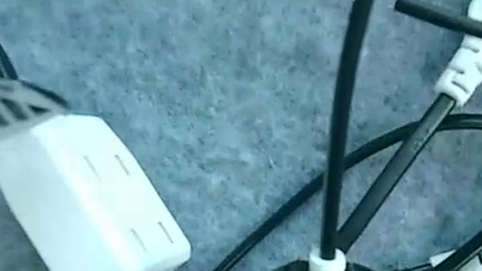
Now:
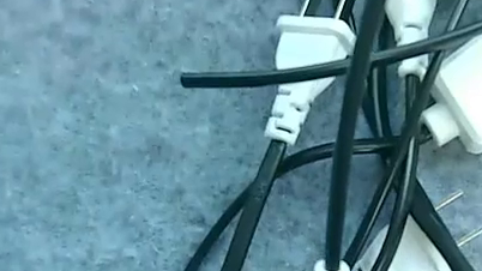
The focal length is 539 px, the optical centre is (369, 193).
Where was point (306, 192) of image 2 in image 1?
[444, 155]
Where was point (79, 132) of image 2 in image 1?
[226, 10]
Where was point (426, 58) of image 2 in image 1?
out of view
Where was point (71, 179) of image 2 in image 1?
[203, 57]
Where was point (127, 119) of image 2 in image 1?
[282, 14]
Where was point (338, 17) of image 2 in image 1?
out of view
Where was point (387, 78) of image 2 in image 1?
out of view
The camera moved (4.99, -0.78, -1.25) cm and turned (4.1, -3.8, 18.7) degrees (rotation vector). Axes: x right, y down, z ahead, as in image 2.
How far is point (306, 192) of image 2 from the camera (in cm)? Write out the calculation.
In image 1: (444, 155)
Lens distortion: small
With the camera's turn undone = (444, 155) rotated by (-4.1, 3.8, -18.7) degrees = (470, 165)
Shift in x = 470 - 306 = 164 px
Pixels from centre = 470 - 369 = 101 px
Depth = (focal length * move right - pixels from centre * move ahead) / shift = (539 * 4.99 - 101 * (-1.25)) / 164 = (2689.61 - (-126.25)) / 164 = 2815.86 / 164 = 17.2 cm
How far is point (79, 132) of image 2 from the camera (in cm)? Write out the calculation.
In image 1: (226, 10)
Lens distortion: small
With the camera's turn undone = (226, 10) rotated by (-4.1, 3.8, -18.7) degrees = (222, 102)
Shift in x = 222 - 79 = 143 px
Pixels from centre = 222 - 369 = -147 px
Depth = (focal length * move right - pixels from centre * move ahead) / shift = (539 * 4.99 - (-147) * (-1.25)) / 143 = (2689.61 - 183.75) / 143 = 2505.86 / 143 = 17.5 cm
